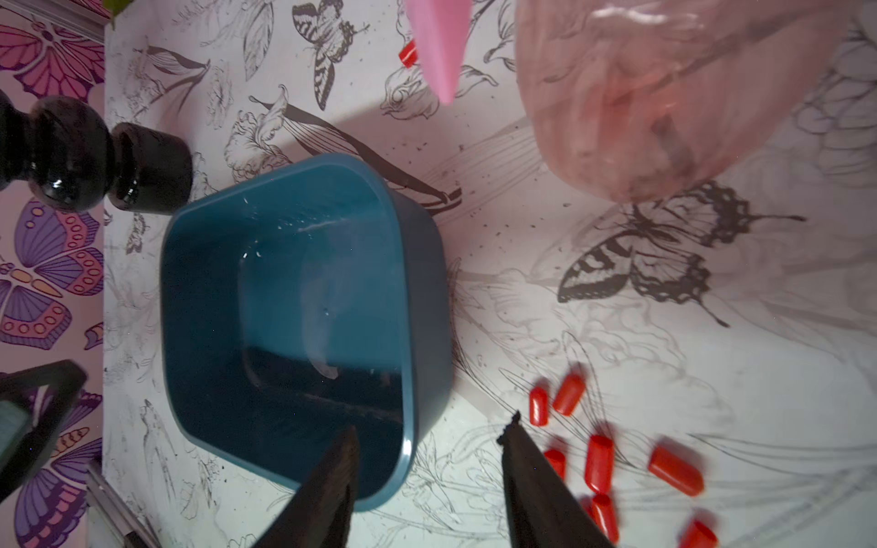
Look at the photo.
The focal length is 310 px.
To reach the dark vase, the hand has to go left.
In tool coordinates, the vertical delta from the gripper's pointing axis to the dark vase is 0.043 m up.
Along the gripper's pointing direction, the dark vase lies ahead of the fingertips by 0.228 m.
